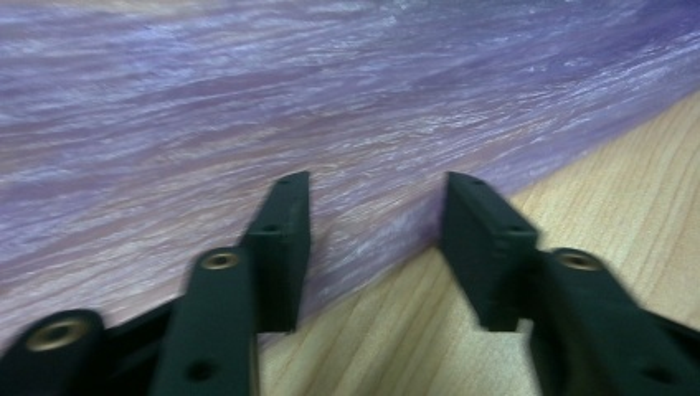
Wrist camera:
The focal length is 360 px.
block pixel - no block in view
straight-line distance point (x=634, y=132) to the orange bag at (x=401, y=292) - not in view
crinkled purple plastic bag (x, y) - (x=248, y=106)
